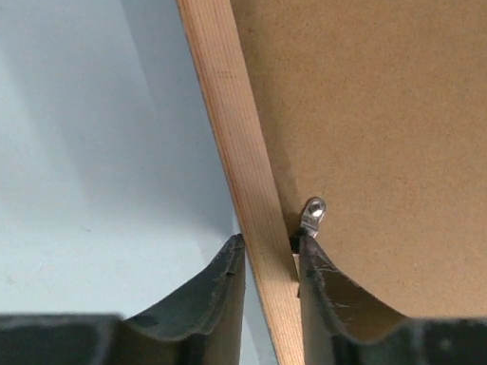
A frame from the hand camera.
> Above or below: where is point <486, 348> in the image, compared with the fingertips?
below
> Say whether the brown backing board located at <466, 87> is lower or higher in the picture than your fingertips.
higher
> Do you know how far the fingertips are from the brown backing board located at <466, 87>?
approx 93 mm
